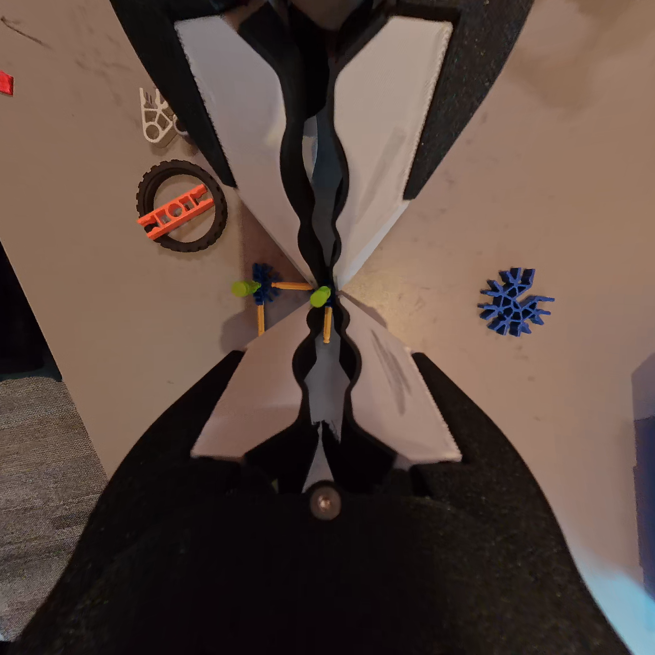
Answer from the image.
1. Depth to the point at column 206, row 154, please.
The estimated depth of the point at column 206, row 154 from the camera is 8.9 cm.
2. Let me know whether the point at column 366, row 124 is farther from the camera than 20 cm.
No
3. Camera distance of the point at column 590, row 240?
In camera coordinates, the point at column 590, row 240 has a depth of 14.8 cm.
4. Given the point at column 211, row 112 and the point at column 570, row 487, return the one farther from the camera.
Between the point at column 570, row 487 and the point at column 211, row 112, the one that lies farther from the camera is the point at column 570, row 487.
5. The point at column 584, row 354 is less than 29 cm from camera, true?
Yes
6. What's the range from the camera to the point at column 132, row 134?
The distance between the lens and the point at column 132, row 134 is 14.0 cm.
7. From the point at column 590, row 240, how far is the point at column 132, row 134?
A string stretched from the point at column 590, row 240 to the point at column 132, row 134 would measure 24.7 cm.
